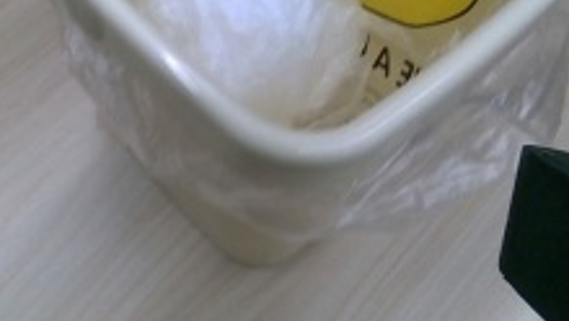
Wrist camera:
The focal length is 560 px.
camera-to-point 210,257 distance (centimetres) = 26.8
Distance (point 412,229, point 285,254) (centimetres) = 6.5
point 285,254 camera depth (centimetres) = 26.7
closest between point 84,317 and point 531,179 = point 531,179
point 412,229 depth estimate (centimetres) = 28.9
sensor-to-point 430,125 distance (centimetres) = 16.0
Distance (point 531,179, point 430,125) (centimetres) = 6.7
